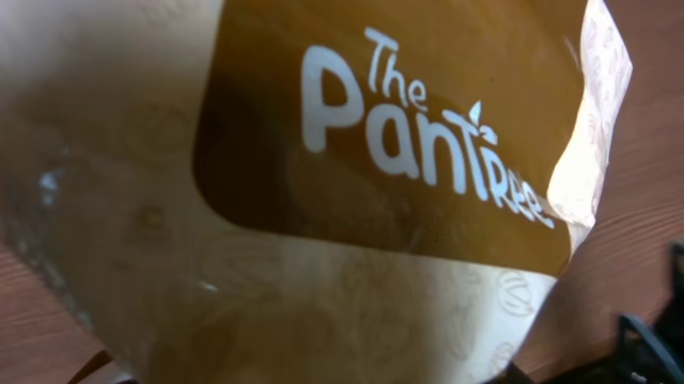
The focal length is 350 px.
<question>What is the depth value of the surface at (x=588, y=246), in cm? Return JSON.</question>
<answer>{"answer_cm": 53.5}</answer>
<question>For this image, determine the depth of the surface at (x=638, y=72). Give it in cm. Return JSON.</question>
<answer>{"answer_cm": 56.5}</answer>
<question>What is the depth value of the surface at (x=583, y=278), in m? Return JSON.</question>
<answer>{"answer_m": 0.531}</answer>
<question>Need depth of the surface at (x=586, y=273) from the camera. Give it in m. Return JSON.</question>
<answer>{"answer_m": 0.533}</answer>
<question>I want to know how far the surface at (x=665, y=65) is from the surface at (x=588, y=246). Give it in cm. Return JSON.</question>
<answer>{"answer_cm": 34.2}</answer>
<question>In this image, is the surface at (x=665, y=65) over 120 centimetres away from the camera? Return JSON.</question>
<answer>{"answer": false}</answer>
